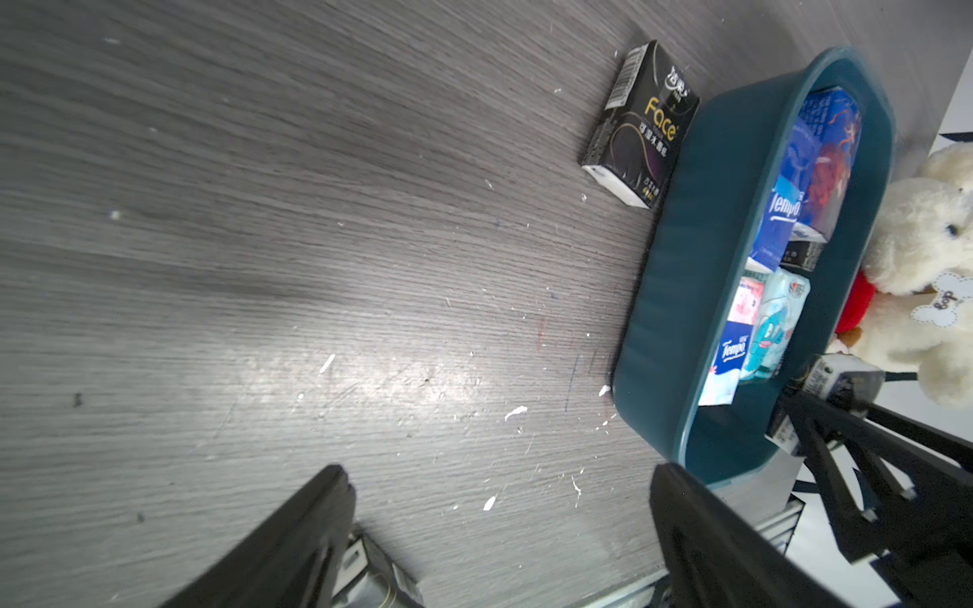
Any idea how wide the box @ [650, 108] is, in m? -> 0.047 meters.
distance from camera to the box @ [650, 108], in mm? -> 171 millimeters.
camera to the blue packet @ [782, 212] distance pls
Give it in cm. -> 18.5 centimeters.
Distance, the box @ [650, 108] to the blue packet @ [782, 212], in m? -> 0.091 meters.
